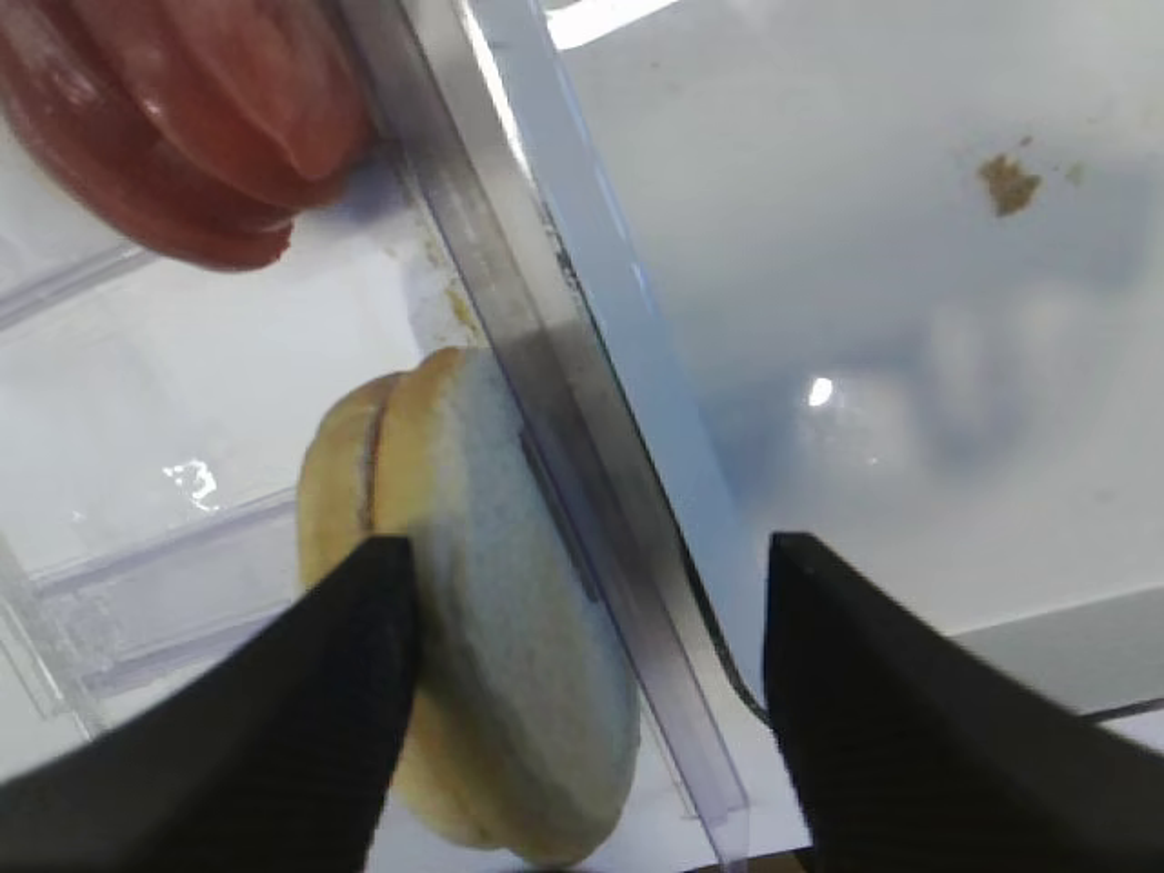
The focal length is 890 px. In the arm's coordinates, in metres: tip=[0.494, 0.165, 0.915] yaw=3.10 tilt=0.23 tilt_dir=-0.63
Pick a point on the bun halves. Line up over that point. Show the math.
Bun halves: pixel (482, 639)
Spot straight below the gripper: (655, 431)
Gap right in the picture ≈ -0.018 m
Gap up in the picture ≈ -0.011 m
Picture right, in the arm's axes = (cos(yaw), sin(yaw)) = (cos(3.10), sin(3.10)) = (-0.999, 0.042)
Picture up, in the arm's axes = (-sin(yaw), cos(yaw)) = (-0.042, -0.999)
Move = gap right * picture right + gap up * picture up = -0.018 * (-0.999, 0.042) + (-0.011) * (-0.042, -0.999) = (0.018, 0.010) m
New position = tip + move = (0.494, 0.165) + (0.018, 0.010) = (0.512, 0.175) m
Distance to move = sqrt(0.018^2 + 0.010^2) = 0.021 m
Already lined up (within 0.02 m)? 0.021 >= 0.02, so no
